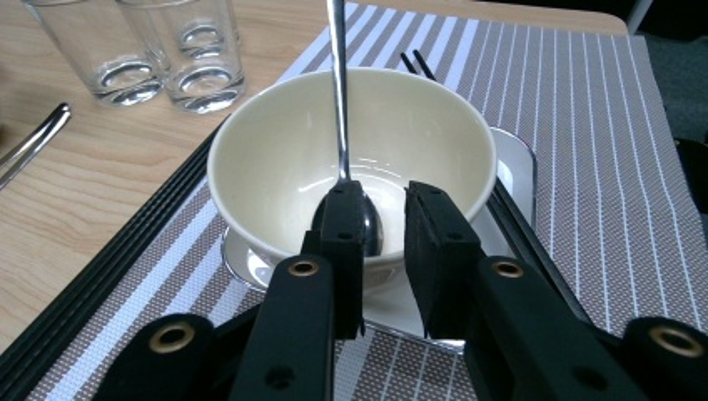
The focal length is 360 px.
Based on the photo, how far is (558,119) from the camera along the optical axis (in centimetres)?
26.9

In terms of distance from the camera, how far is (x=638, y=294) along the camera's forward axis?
0.18m

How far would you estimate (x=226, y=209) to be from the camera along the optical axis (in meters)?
0.13

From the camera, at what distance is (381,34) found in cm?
37.0

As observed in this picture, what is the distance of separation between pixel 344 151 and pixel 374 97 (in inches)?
1.39

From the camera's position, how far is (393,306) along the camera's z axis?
0.17 m

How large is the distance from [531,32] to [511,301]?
386mm

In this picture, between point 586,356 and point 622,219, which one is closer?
point 586,356

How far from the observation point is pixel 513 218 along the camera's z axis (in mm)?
177

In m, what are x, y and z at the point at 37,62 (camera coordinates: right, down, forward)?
(-0.315, -0.138, 0.360)

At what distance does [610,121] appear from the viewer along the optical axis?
26.5 cm

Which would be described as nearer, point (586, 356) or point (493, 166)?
point (586, 356)

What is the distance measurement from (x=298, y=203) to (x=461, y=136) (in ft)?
0.31

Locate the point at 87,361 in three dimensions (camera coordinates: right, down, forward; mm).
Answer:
(-122, 74, 166)

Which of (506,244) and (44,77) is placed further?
(44,77)

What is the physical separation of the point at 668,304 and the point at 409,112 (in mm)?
157

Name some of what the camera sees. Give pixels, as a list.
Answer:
- cream bowl [356, 157]
- spoon [343, 179]

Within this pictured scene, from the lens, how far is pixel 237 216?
147 mm
